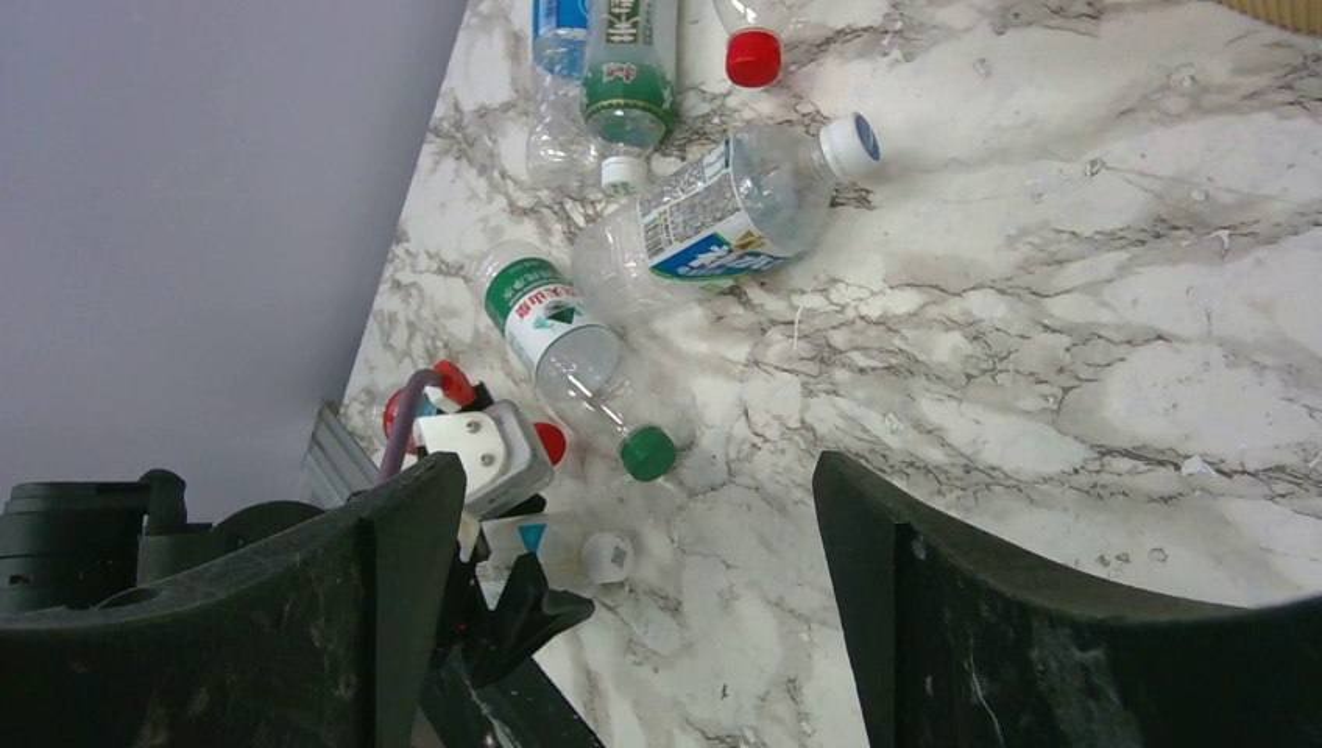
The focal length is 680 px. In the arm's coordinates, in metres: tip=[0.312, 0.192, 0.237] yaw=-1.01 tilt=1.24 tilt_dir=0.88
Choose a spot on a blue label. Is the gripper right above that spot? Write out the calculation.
Blue label: at (708, 261)
Going straight down, the gripper lands at: (972, 499)
Gap right in the picture: about -0.109 m
Gap up in the picture: about 0.133 m
Picture right, in the arm's axes = (cos(yaw), sin(yaw)) = (cos(-1.01), sin(-1.01)) = (0.532, -0.847)
Picture up, in the arm's axes = (-sin(yaw), cos(yaw)) = (0.847, 0.532)
Move = gap right * picture right + gap up * picture up = -0.109 * (0.532, -0.847) + 0.133 * (0.847, 0.532) = (0.055, 0.163) m
Target = tip + move = (0.312, 0.192) + (0.055, 0.163) = (0.367, 0.355) m
Length of the move = sqrt(0.055^2 + 0.163^2) = 0.172 m
Lined up (within 0.02 m)? 0.172 >= 0.02, so no
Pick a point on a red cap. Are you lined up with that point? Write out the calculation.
Red cap: at (755, 45)
Going straight down, the gripper lands at: (972, 499)
Gap right in the picture: about -0.073 m
Gap up in the picture: about 0.255 m
Picture right, in the arm's axes = (cos(yaw), sin(yaw)) = (cos(-1.01), sin(-1.01)) = (0.532, -0.847)
Picture up, in the arm's axes = (-sin(yaw), cos(yaw)) = (0.847, 0.532)
Move = gap right * picture right + gap up * picture up = -0.073 * (0.532, -0.847) + 0.255 * (0.847, 0.532) = (0.177, 0.197) m
Target = tip + move = (0.312, 0.192) + (0.177, 0.197) = (0.489, 0.389) m
Length of the move = sqrt(0.177^2 + 0.197^2) = 0.265 m
Lined up (within 0.02 m)? 0.265 >= 0.02, so no
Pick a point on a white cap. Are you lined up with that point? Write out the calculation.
White cap: at (847, 139)
Going straight down, the gripper lands at: (972, 499)
Gap right in the picture: about -0.022 m
Gap up in the picture: about 0.171 m
Picture right, in the arm's axes = (cos(yaw), sin(yaw)) = (cos(-1.01), sin(-1.01)) = (0.532, -0.847)
Picture up, in the arm's axes = (-sin(yaw), cos(yaw)) = (0.847, 0.532)
Move = gap right * picture right + gap up * picture up = -0.022 * (0.532, -0.847) + 0.171 * (0.847, 0.532) = (0.133, 0.110) m
Target = tip + move = (0.312, 0.192) + (0.133, 0.110) = (0.445, 0.302) m
Length of the move = sqrt(0.133^2 + 0.110^2) = 0.173 m
Lined up (within 0.02 m)? 0.173 >= 0.02, so no
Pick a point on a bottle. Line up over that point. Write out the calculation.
Bottle: at (727, 217)
Going straight down, the gripper lands at: (972, 499)
Gap right in the picture: about -0.084 m
Gap up in the picture: about 0.146 m
Picture right, in the arm's axes = (cos(yaw), sin(yaw)) = (cos(-1.01), sin(-1.01)) = (0.532, -0.847)
Picture up, in the arm's axes = (-sin(yaw), cos(yaw)) = (0.847, 0.532)
Move = gap right * picture right + gap up * picture up = -0.084 * (0.532, -0.847) + 0.146 * (0.847, 0.532) = (0.079, 0.149) m
Target = tip + move = (0.312, 0.192) + (0.079, 0.149) = (0.391, 0.341) m
Length of the move = sqrt(0.079^2 + 0.149^2) = 0.169 m
Lined up before the move (within 0.02 m)? 0.169 >= 0.02, so no
